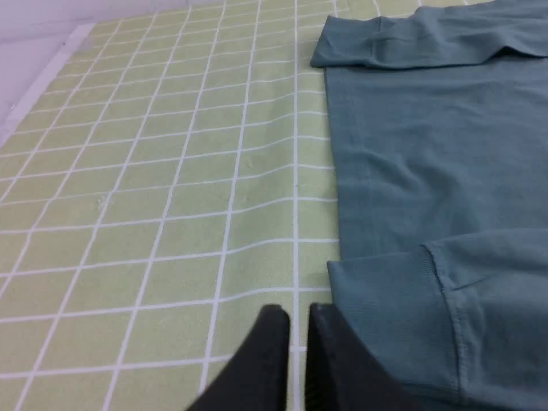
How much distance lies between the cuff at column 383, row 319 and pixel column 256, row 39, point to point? I'd say 413 mm.
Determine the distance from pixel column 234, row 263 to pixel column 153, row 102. Around 251 mm, point to point.
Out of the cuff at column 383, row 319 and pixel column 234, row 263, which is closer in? The cuff at column 383, row 319, I think.
